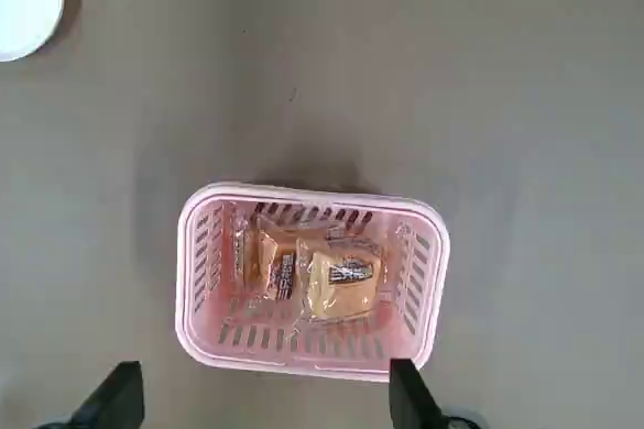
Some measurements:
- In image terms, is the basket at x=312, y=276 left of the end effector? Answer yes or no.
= No
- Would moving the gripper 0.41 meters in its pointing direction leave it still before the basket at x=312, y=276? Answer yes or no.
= No
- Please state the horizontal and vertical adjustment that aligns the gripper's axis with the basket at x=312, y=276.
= Right: 0.029 meters and down: 0.054 meters
